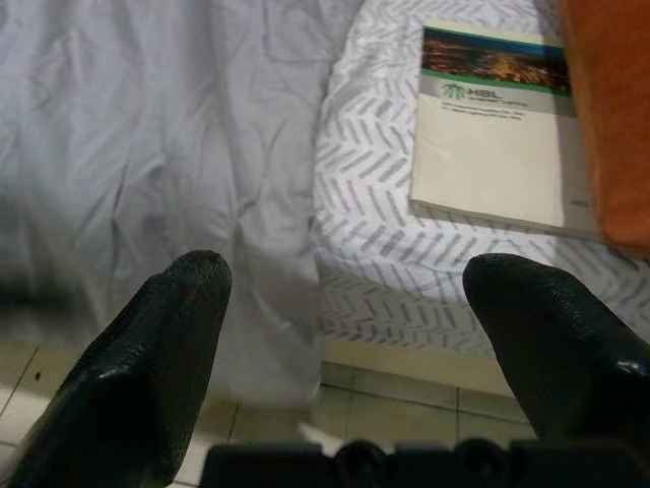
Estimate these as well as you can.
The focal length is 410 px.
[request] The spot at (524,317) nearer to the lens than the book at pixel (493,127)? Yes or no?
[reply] Yes
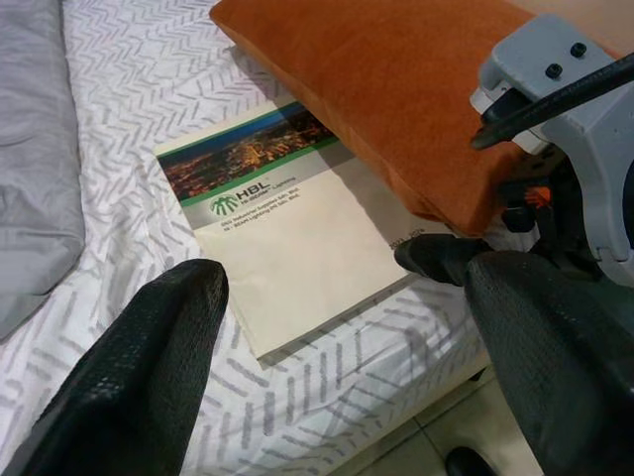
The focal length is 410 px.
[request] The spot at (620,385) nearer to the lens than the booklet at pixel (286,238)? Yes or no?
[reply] Yes
